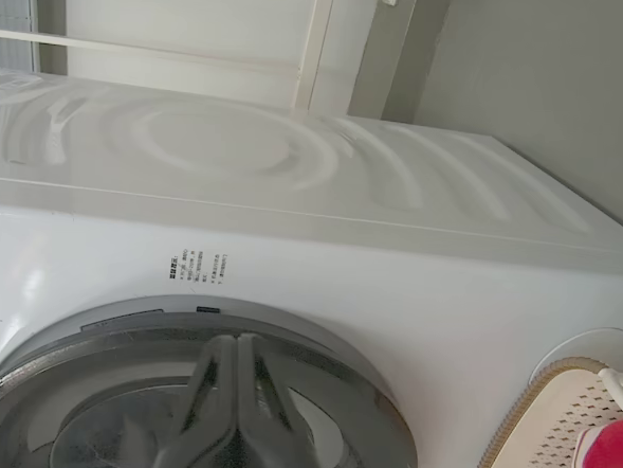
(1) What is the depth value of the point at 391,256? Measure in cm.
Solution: Approximately 45.6 cm
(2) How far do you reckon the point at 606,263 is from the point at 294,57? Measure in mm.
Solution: Approximately 983 mm
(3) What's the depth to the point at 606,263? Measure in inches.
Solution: Approximately 20.8 in
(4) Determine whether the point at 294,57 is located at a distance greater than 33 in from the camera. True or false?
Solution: True
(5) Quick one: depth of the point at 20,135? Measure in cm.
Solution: Approximately 52.6 cm
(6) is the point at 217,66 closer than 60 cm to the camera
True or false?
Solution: False
